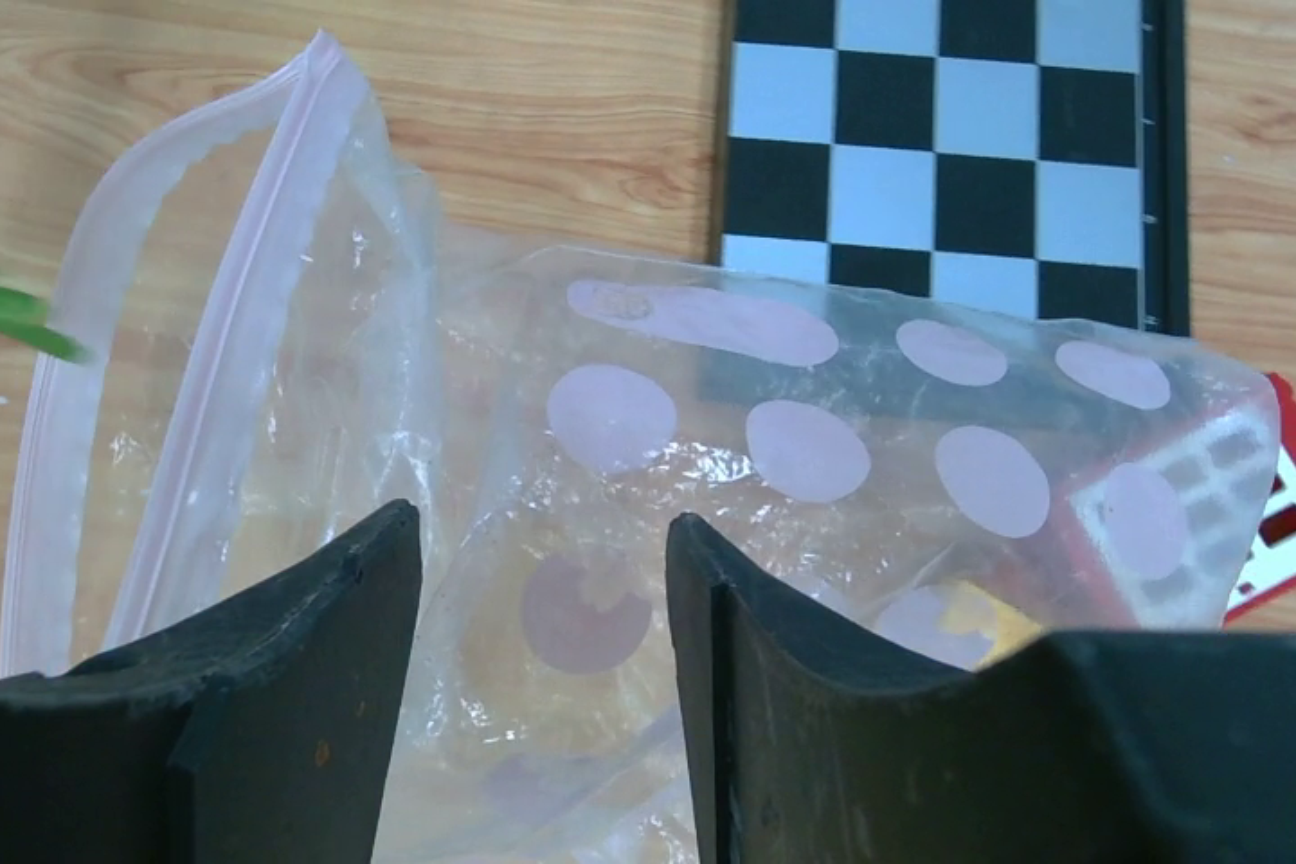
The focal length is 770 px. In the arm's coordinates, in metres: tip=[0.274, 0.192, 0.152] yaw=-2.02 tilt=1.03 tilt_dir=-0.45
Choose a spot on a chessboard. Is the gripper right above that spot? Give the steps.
Chessboard: pixel (953, 152)
Where the gripper would land: (562, 534)
Gap right in the picture ≈ 0.136 m
Gap up in the picture ≈ 0.129 m
Picture right, in the arm's axes = (cos(yaw), sin(yaw)) = (cos(-2.02), sin(-2.02)) = (-0.434, -0.901)
Picture up, in the arm's axes = (-sin(yaw), cos(yaw)) = (0.901, -0.434)
Move = gap right × picture right + gap up × picture up = 0.136 × (-0.434, -0.901) + 0.129 × (0.901, -0.434) = (0.057, -0.179) m
Goal = tip + move = (0.274, 0.192) + (0.057, -0.179) = (0.331, 0.013) m
Length of the move = √(0.057² + (-0.179)²) = 0.188 m
Lined up (within 0.02 m)? 0.188 ≥ 0.02, so no
